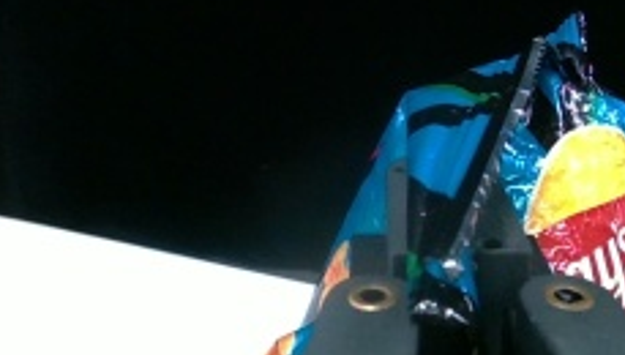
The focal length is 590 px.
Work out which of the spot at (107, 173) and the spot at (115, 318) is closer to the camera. The spot at (115, 318)
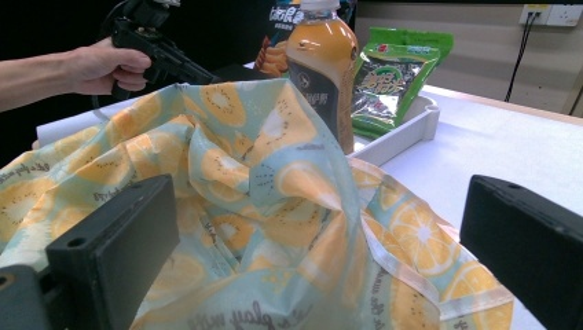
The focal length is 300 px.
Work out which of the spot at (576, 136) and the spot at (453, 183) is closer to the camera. The spot at (453, 183)
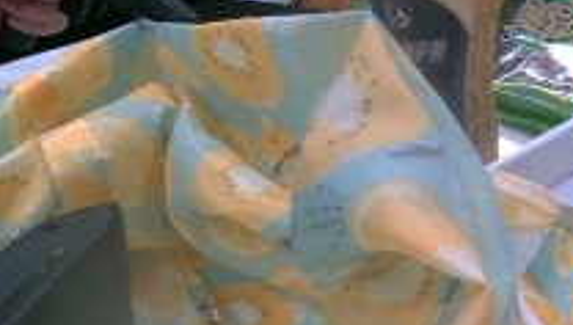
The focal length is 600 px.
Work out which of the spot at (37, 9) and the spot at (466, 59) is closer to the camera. The spot at (466, 59)
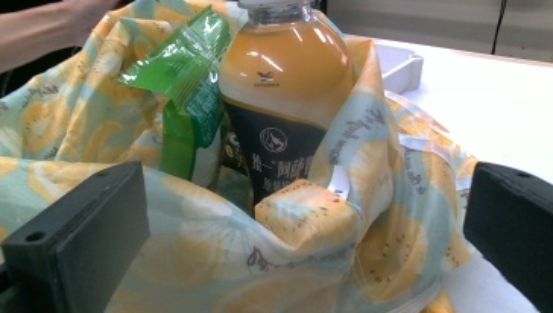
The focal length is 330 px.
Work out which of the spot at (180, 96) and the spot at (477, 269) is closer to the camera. The spot at (180, 96)
